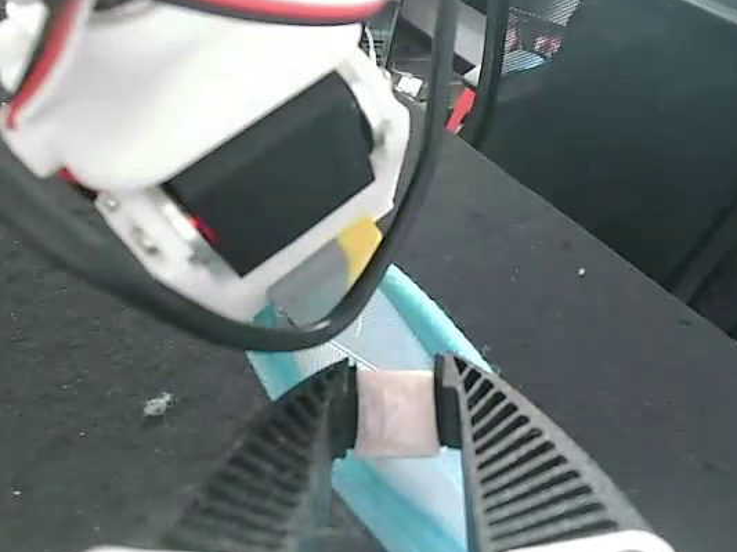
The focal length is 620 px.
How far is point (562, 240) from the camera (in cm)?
46.6
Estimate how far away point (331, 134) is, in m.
0.138
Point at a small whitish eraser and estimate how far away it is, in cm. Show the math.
Location: (397, 407)
Edge pixels: (396, 371), (396, 457)
Size in pixels = 457 − 371 = 86 px
True size ≈ 1.8 cm
Depth = focal length × true size / size in pixels = 620 × 1.8 / 86 = 13.0 cm
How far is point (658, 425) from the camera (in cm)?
35.4
